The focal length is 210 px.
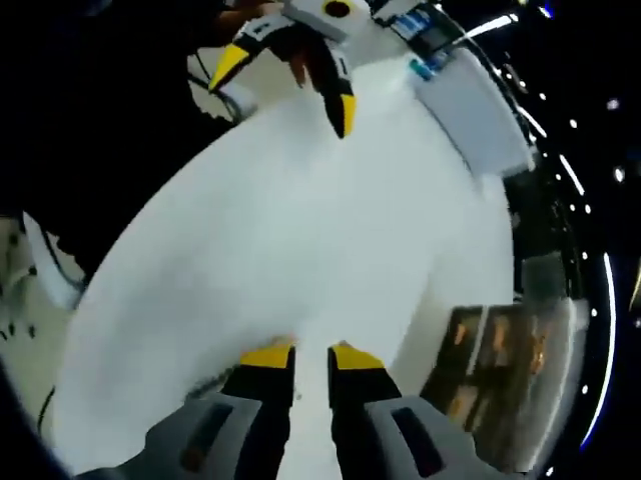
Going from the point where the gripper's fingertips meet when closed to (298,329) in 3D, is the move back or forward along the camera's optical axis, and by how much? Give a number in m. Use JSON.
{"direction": "forward", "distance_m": 0.049}

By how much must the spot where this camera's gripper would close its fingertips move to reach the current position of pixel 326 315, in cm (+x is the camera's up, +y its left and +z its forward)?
(-0.9, 0.1, 6.4)

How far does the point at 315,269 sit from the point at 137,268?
156 millimetres

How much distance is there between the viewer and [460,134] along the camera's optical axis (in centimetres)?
46.7

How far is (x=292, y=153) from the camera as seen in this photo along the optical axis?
0.674 feet

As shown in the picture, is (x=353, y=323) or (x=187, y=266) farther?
(x=353, y=323)

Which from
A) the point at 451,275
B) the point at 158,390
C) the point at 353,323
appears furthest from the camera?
the point at 451,275

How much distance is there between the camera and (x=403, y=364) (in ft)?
0.76

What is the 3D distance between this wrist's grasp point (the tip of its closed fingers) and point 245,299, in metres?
0.07

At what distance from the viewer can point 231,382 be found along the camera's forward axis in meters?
0.07

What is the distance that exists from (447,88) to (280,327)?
26.85 inches

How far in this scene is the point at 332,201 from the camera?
21.7 cm

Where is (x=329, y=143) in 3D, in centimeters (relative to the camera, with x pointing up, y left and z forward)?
(12.5, -1.7, 23.3)

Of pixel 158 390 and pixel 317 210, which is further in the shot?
pixel 317 210

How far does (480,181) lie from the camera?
61.0 centimetres

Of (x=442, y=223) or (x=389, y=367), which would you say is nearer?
(x=389, y=367)

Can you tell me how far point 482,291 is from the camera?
16.56 inches

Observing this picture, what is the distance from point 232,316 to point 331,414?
0.494ft

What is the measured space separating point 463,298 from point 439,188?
229 millimetres

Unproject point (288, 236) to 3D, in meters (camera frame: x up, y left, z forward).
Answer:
(0.010, 0.023, 0.188)

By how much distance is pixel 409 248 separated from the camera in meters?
0.27

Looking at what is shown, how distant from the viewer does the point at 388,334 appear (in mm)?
227

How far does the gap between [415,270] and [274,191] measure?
0.690 feet

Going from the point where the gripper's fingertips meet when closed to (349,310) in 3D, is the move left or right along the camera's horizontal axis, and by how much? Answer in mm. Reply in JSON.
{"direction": "right", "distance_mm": 23}

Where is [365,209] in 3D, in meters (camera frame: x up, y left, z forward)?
(0.044, -0.059, 0.239)

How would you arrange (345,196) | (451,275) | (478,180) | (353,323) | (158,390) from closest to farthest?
1. (158,390)
2. (353,323)
3. (345,196)
4. (451,275)
5. (478,180)

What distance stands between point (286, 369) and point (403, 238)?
23.5 centimetres
